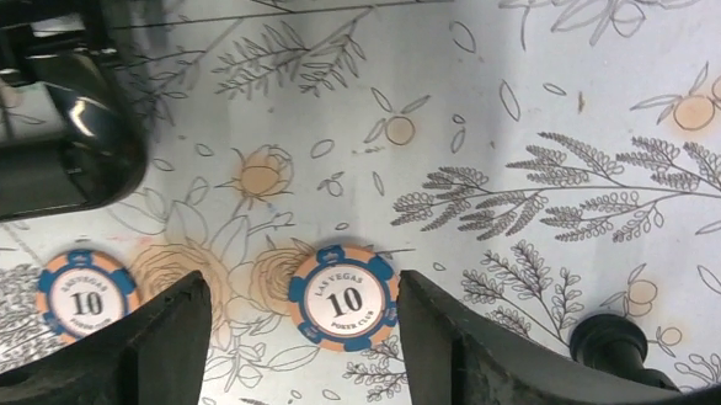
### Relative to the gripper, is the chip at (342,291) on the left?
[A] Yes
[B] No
B

